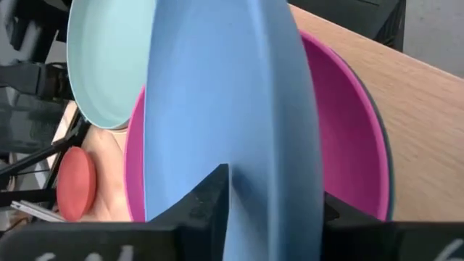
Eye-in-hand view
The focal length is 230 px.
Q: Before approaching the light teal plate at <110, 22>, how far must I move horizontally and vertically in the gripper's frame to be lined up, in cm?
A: 16.1 centimetres to the left, then 8.1 centimetres up.
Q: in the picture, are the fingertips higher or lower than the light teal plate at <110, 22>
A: Lower.
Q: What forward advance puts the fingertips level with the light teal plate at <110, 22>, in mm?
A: 222 millimetres.
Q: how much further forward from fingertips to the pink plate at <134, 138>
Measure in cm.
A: 9.9 centimetres.
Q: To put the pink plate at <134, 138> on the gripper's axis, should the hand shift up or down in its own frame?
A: Down.
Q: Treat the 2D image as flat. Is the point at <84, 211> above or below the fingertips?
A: Below.
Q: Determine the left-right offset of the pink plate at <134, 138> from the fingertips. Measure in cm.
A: 9.8 centimetres to the left.
